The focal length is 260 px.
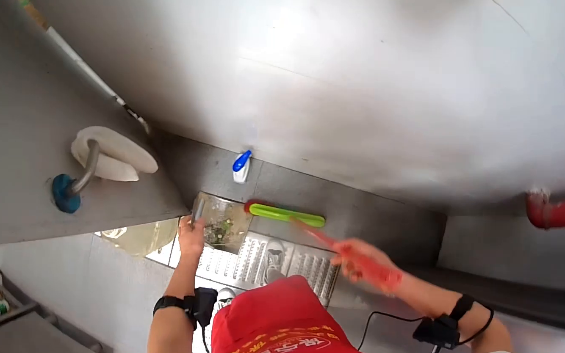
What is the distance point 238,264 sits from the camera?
1251 millimetres

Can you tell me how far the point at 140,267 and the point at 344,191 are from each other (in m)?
1.206

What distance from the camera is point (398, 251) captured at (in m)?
1.441

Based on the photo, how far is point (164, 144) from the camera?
4.303 feet

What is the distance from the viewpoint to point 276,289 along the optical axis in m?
0.800

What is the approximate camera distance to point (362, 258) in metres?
0.428

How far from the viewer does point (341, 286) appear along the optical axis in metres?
1.296

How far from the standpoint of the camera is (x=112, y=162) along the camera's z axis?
419mm

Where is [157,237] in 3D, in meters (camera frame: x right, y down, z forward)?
(-0.488, 0.243, 0.920)

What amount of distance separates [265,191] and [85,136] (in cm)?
98.5

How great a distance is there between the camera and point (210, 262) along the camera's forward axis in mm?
1219

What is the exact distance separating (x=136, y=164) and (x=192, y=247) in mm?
229

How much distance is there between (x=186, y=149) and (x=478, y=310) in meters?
1.340

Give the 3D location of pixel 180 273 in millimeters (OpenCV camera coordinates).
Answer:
(-183, 177, 422)

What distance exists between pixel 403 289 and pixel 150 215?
625 mm

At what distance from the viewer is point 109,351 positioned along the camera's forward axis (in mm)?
1120

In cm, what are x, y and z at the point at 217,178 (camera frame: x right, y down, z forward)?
(-31.7, 1.1, 125.2)
